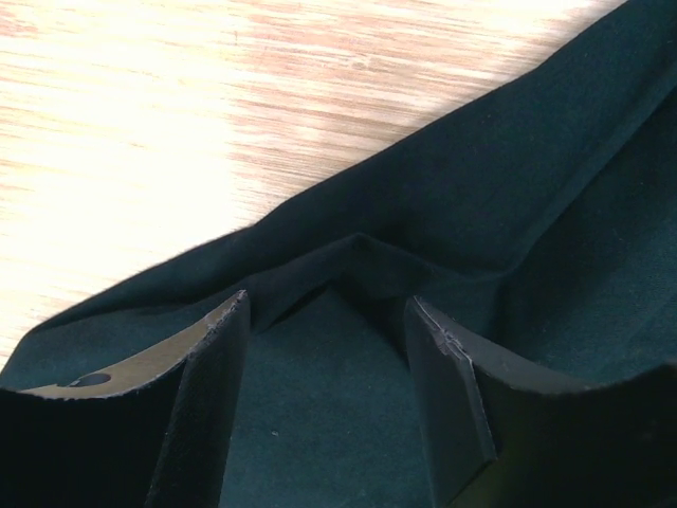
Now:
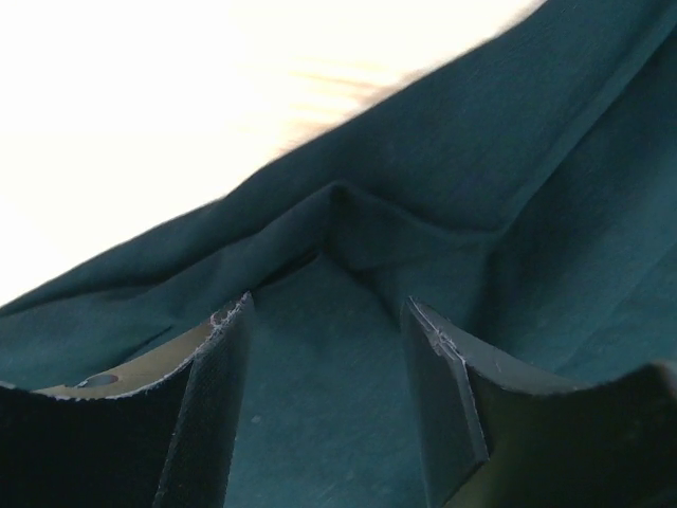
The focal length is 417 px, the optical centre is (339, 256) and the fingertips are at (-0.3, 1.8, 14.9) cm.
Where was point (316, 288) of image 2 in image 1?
[334, 313]
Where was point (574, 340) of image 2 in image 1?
[584, 373]
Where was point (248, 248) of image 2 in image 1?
[272, 277]
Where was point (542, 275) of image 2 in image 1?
[550, 310]
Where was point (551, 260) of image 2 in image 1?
[559, 296]
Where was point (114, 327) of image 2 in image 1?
[146, 340]
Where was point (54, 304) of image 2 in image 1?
[95, 318]
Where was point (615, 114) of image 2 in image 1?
[623, 158]
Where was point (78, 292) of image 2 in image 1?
[117, 308]
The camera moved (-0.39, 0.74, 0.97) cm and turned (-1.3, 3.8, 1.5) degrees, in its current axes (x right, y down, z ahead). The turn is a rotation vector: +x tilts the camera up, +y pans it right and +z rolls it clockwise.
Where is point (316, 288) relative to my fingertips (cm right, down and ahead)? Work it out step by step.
In image 1: (334, 313)
Lens distortion: small
Corrected for the turn = (334, 313) rotated by (1.3, -3.8, -1.5) degrees = (308, 304)
Shift in y = 304 - 288 = 16 px
Pixels from centre = 304 - 256 = 48 px
Depth = (focal length * move down - pixels from centre * move ahead) / shift = (417 * 0.74 - 48 * 0.97) / 16 = (308.58 - 46.56) / 16 = 262.02 / 16 = 16.4 cm
Right of the camera = (x - centre x) * depth / focal length = (316 - 339) * 16.4 / 417 = -0.9 cm
Down from the camera = (y - centre y) * depth / focal length = (288 - 256) * 16.4 / 417 = 1.3 cm
From the fingertips = (right, down, depth) - fingertips = (-0.9, 1.3, 16.4) - (-0.3, 1.8, 14.9) = (-0.6, -0.5, 1.5) cm
Is that point where the fingertips would close? maybe
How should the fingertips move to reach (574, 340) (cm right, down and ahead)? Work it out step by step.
In image 1: (584, 373)
Lens distortion: small
Corrected for the turn = (584, 373) rotated by (1.3, -3.8, -1.5) degrees = (550, 353)
Shift in x = 550 - 574 = -24 px
Pixels from centre = 550 - 339 = 211 px
Depth = (focal length * move right - pixels from centre * move ahead) / shift = (417 * (-0.39) - 211 * 0.97) / (-24) = (-162.63 - 204.67) / (-24) = -367.3 / (-24) = 15.3 cm
Right of the camera = (x - centre x) * depth / focal length = (574 - 339) * 15.3 / 417 = 8.6 cm
Down from the camera = (y - centre y) * depth / focal length = (340 - 256) * 15.3 / 417 = 3.1 cm
From the fingertips = (right, down, depth) - fingertips = (8.6, 3.1, 15.3) - (-0.3, 1.8, 14.9) = (8.9, 1.3, 0.4) cm
Is that point where the fingertips would close? no
